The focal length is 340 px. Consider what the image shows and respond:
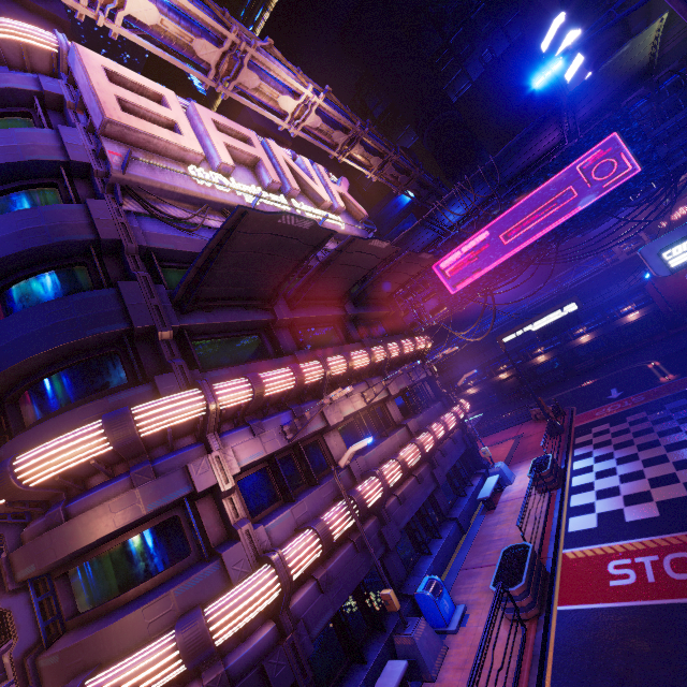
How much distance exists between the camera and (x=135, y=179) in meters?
11.0

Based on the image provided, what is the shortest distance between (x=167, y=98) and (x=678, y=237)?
16.9m

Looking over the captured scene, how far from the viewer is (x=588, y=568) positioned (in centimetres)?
1019

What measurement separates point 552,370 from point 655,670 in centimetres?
3756

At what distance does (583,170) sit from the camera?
66.0 feet

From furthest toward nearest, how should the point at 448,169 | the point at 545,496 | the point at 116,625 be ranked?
the point at 448,169, the point at 545,496, the point at 116,625

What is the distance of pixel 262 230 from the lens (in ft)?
32.0

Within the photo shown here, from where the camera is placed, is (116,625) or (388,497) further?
(388,497)

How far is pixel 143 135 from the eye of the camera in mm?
11305

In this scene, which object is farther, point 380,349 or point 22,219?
point 380,349

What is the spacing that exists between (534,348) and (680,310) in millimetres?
13883

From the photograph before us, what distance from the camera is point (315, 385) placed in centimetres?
1319

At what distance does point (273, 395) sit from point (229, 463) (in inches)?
101

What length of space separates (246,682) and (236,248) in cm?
1048

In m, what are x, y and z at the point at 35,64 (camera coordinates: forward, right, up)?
(11.76, -10.53, 9.53)

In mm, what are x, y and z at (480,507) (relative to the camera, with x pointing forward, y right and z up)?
(17438, 6948, -8310)

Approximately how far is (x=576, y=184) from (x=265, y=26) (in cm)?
7728

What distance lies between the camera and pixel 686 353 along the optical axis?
2564 cm

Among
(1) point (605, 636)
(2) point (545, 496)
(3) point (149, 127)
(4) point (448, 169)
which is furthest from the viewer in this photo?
(4) point (448, 169)

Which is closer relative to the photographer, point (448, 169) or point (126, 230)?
point (126, 230)

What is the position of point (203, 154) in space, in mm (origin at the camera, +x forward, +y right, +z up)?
(13016, -5308, 7179)

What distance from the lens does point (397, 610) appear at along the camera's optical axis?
31.3 feet

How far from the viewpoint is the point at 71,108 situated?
11.6m
